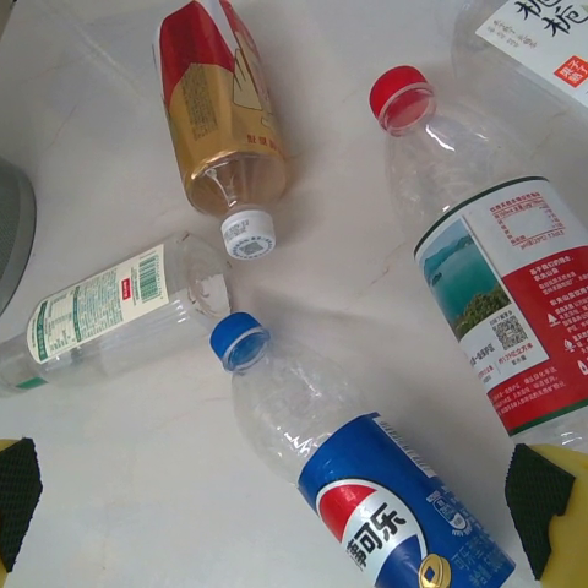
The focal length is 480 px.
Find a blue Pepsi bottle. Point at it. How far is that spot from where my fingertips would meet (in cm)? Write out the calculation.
Where the fingertips would meet: at (272, 466), depth ≈ 9.4 cm
Blue Pepsi bottle: at (384, 502), depth ≈ 18.2 cm
Ahead = object depth - fingertip depth = 18.2 - 9.4 = 8.8 cm
Right of the fingertips ≈ 4.4 cm
Down from the fingertips ≈ 4.6 cm
Distance = √(ahead² + right² + down²) = √(8.8² + 4.4² + 4.6²) = 10.9 cm
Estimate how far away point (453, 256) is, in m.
0.204
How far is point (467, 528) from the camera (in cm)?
17.6
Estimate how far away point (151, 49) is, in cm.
44.2
